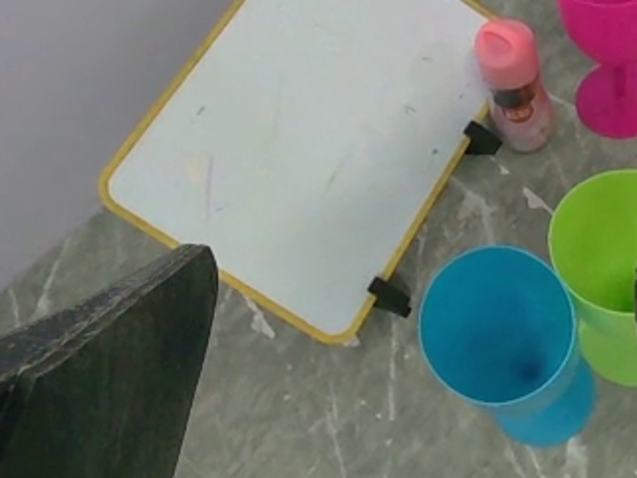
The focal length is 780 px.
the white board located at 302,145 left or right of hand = Left
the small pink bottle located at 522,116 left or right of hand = Right
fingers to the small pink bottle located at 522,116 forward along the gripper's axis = 0.328 metres
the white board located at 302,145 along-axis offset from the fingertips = 0.310 metres
